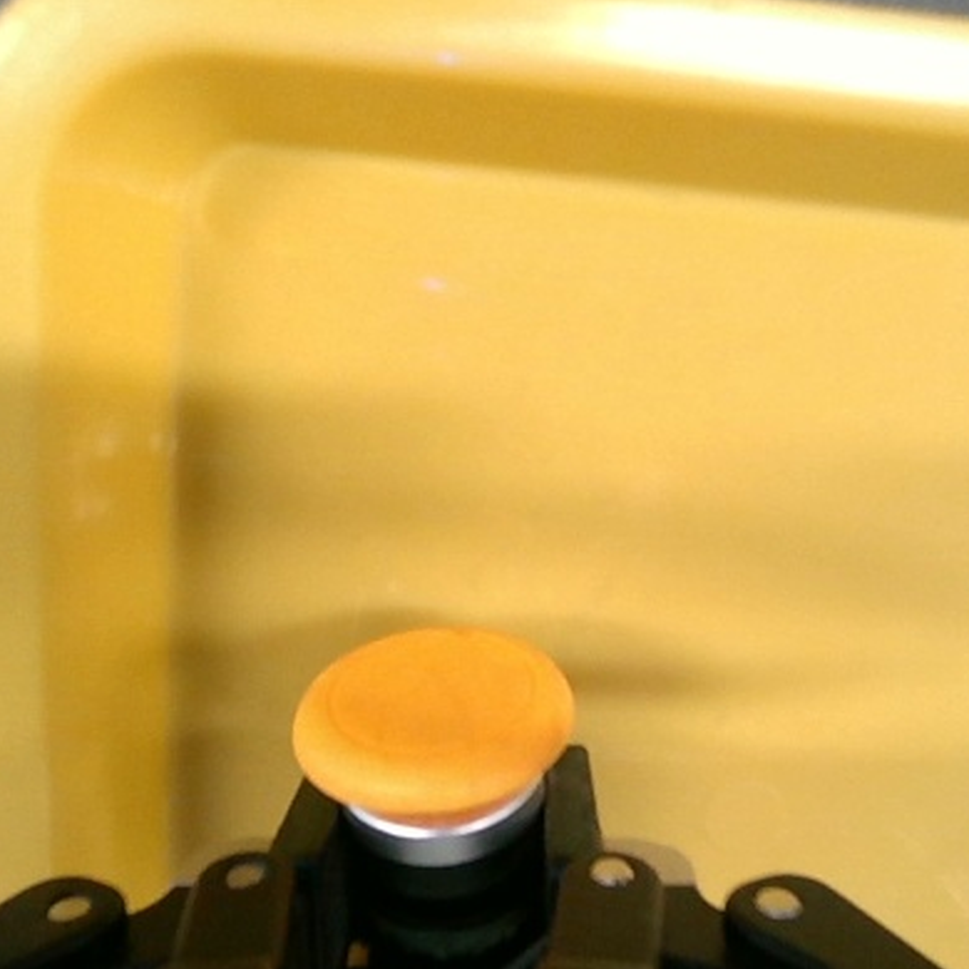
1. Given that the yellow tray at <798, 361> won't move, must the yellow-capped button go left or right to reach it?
right
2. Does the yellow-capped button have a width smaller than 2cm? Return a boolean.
False
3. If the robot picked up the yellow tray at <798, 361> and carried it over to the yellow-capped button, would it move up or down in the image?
down
